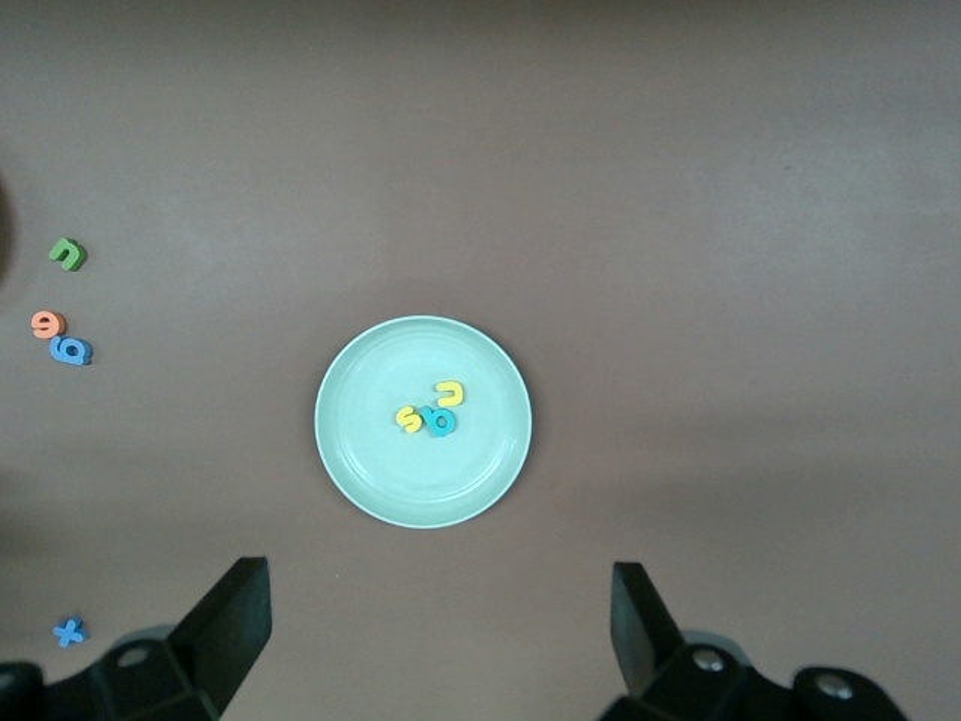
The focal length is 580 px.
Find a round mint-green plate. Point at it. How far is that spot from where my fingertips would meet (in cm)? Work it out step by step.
Where the fingertips would meet: pixel (446, 574), depth: about 16.4 cm
Round mint-green plate: pixel (422, 479), depth: about 56.1 cm
Forward = object depth - fingertip depth = 56.1 - 16.4 = 39.7 cm
Right of the fingertips: about -4.9 cm
Down from the fingertips: about 5.3 cm
Total distance = sqrt(forward^2 + right^2 + down^2) = sqrt(39.7^2 + (-4.9)^2 + 5.3^2) = 40.4 cm
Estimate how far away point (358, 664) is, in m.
0.585
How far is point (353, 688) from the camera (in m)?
0.588
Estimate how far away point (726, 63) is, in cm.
52.7
